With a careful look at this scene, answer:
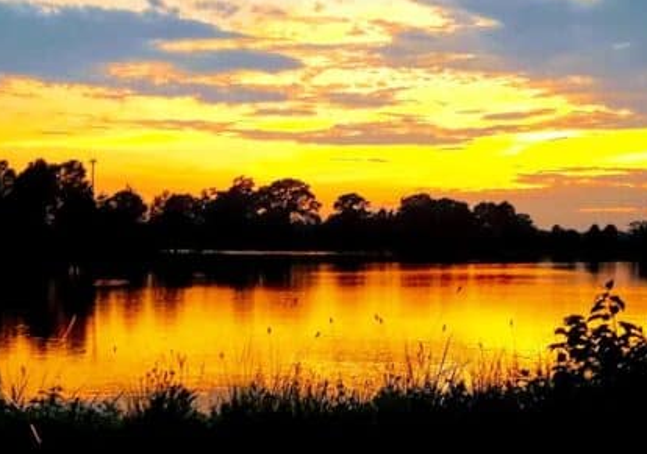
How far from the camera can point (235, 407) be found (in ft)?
33.5

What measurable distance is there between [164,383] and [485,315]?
21.4m

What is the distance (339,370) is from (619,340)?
988 centimetres

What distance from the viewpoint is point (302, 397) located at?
11.0 meters

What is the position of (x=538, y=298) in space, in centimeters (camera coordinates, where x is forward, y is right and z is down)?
(4164, 801, 268)

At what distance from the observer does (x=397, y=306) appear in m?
37.2

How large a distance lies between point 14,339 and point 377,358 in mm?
8967

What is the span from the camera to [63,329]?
26.6 m

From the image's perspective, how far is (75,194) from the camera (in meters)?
65.7

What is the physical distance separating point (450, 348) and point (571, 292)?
25882 millimetres

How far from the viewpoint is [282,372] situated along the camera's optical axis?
1769cm

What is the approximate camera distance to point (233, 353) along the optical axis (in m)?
22.6

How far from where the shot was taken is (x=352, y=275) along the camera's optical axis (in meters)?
60.2

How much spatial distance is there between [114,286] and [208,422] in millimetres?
36085

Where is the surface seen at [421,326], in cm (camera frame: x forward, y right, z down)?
(2933, 256, 262)

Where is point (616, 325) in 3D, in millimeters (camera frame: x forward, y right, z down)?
(9686, 2558, 857)

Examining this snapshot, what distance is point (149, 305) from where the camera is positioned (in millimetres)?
35019

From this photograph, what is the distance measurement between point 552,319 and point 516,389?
22.3 meters
